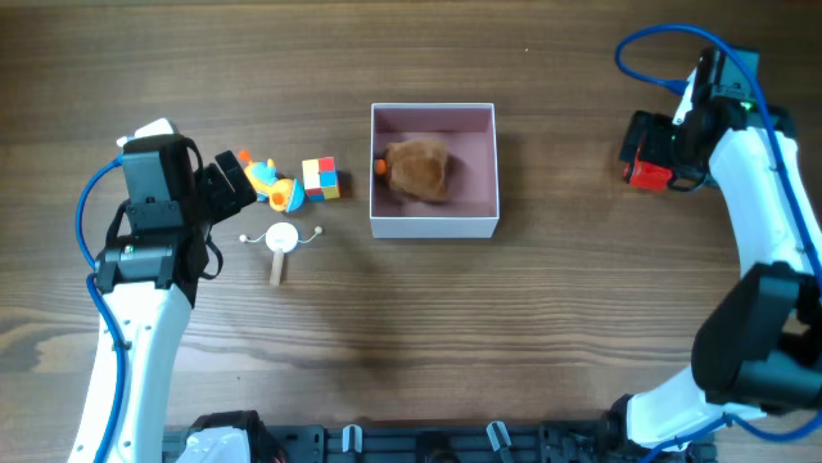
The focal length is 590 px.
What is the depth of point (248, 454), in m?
0.679
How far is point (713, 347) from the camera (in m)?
0.482
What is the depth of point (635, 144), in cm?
78.6
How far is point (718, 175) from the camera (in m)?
0.576
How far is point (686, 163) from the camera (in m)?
0.716
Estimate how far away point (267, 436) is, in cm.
73.6
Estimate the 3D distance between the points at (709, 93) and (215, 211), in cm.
58.2
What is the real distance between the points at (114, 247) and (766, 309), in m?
0.535
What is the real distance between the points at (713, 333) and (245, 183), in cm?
52.2
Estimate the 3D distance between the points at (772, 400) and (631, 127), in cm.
42.1
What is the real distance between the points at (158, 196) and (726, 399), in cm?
52.8
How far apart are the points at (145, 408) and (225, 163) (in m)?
0.335
